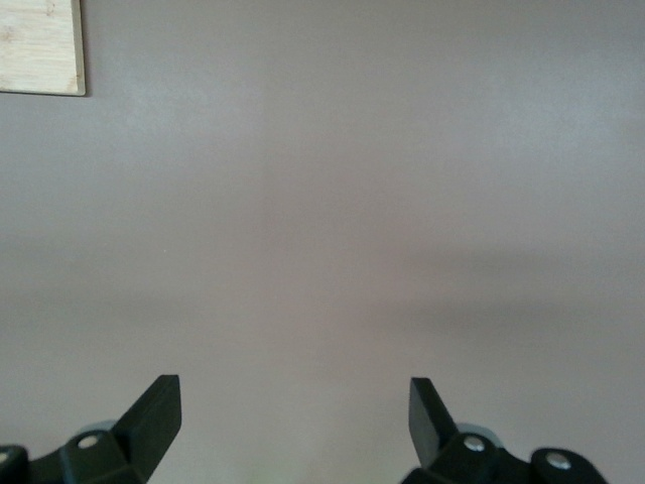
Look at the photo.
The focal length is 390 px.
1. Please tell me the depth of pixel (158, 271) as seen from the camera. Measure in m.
Looks like 0.558 m.
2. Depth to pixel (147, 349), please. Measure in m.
That's 0.583 m.
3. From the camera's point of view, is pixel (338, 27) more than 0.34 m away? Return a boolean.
true
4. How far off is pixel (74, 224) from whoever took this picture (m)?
0.546 m, roughly.
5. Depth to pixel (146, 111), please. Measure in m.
It's about 0.514 m away.
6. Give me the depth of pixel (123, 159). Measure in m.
Estimated at 0.527 m.
